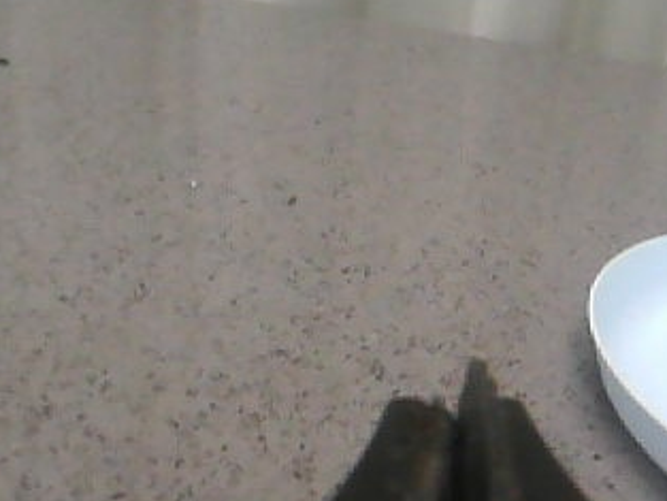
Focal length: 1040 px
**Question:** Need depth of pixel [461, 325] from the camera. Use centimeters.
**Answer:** 32.4 centimeters

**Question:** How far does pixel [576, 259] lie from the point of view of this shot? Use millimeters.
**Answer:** 378 millimeters

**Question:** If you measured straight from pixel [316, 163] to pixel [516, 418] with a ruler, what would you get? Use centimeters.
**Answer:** 33.3 centimeters

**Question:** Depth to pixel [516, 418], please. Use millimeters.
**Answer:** 111 millimeters

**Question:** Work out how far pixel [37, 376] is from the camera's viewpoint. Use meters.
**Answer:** 0.279 meters

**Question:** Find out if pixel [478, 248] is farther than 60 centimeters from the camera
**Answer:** No

